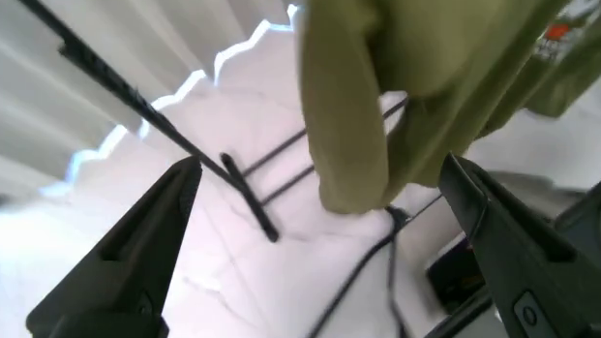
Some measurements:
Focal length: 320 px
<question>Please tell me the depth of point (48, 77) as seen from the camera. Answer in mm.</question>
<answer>About 1069 millimeters.</answer>
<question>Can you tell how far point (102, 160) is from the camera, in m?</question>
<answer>That's 1.370 meters.</answer>
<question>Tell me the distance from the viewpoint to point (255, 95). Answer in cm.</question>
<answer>Close to 132.7 centimeters.</answer>
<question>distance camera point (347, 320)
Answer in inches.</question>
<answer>Roughly 35.4 inches from the viewpoint.</answer>
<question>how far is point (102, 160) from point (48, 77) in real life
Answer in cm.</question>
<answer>Looks like 40.9 centimeters.</answer>
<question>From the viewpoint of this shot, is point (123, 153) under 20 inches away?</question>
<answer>No</answer>
